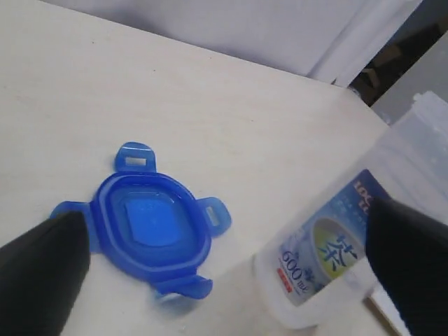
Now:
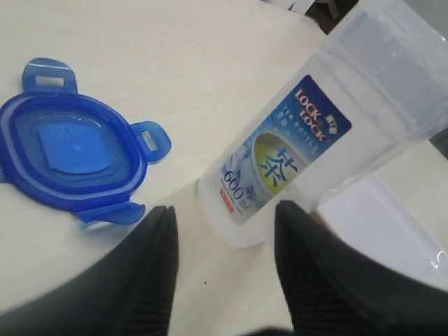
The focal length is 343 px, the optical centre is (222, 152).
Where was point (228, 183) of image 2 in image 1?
[286, 262]
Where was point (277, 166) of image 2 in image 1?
[336, 252]
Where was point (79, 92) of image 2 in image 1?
[157, 171]
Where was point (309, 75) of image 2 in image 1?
[367, 170]
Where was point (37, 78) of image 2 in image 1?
[127, 158]
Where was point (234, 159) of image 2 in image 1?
[292, 240]
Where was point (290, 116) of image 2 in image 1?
[350, 205]
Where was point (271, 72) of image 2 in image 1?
[317, 146]
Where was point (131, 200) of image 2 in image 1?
[197, 273]
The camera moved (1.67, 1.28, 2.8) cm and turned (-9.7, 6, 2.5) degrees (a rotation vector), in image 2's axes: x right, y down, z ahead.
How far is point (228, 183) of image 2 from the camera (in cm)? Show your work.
Same point in image 1: (286, 262)
Lens distortion: small
Corrected for the turn = (286, 262) rotated by (9.7, -6, -2.5) degrees = (251, 198)
Disparity in x = 251 - 228 = 23 px
Pixels from centre = 251 - 222 = 29 px
Depth = (focal length * move right - pixels from centre * move ahead) / disparity = (343 * 1.67 - 29 * 2.8) / 23 = (572.81 - 81.2) / 23 = 491.61 / 23 = 21.4 cm
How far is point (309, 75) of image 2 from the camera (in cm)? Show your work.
Same point in image 1: (367, 170)
Lens distortion: small
Corrected for the turn = (367, 170) rotated by (9.7, -6, -2.5) degrees = (326, 107)
Disparity in y = 107 - 75 = 32 px
Pixels from centre = 107 - 152 = -45 px
Depth = (focal length * move down - pixels from centre * move ahead) / disparity = (343 * 1.28 - (-45) * 2.8) / 32 = (439.04 - (-126)) / 32 = 565.04 / 32 = 17.7 cm
